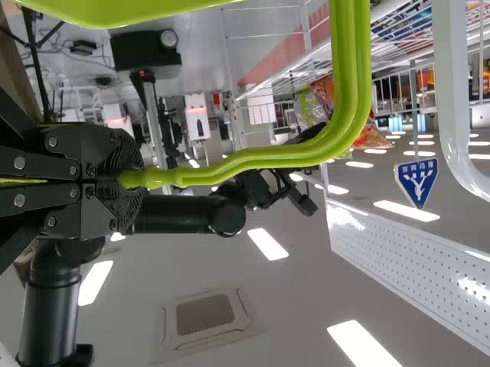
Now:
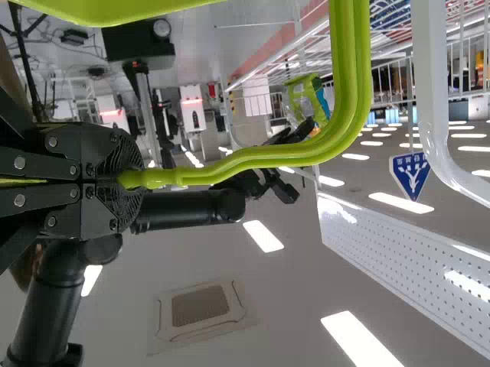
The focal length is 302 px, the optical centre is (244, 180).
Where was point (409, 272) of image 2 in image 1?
[421, 279]
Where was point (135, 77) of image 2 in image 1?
[142, 86]
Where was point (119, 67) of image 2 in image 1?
[126, 76]
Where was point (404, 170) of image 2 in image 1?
[410, 177]
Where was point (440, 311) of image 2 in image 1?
[454, 318]
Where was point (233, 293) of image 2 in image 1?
[238, 301]
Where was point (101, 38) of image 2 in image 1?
[109, 48]
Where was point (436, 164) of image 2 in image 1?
[457, 170]
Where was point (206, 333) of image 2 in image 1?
[211, 342]
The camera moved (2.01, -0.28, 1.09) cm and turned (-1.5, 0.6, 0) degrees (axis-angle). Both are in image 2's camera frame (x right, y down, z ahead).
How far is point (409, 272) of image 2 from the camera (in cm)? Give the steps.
Same point in image 1: (421, 279)
Lens distortion: small
Corrected for the turn = (421, 279) rotated by (1.5, -0.6, 0) degrees = (415, 270)
Parallax in x = 415 − 409 = 6 px, too small to triangulate
Estimated depth ≈ 63.8 cm
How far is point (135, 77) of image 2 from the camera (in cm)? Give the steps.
Same point in image 1: (142, 86)
Lens distortion: small
Corrected for the turn = (142, 86) rotated by (1.5, -0.6, 0) degrees = (138, 77)
Parallax in x = 138 − 135 = 3 px, too small to triangulate
Estimated depth ≈ 283.8 cm
